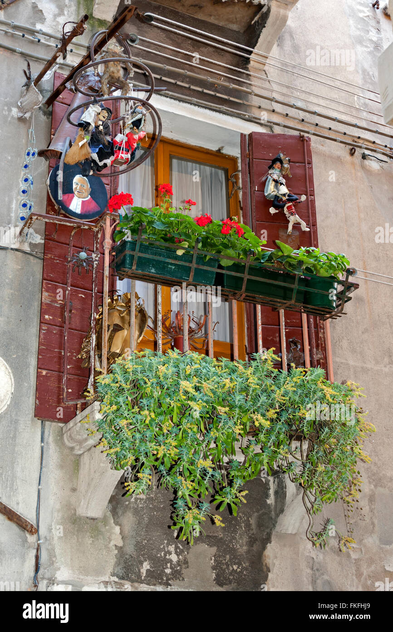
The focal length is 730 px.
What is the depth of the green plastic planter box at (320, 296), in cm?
562.5
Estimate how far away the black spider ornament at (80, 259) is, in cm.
552.3
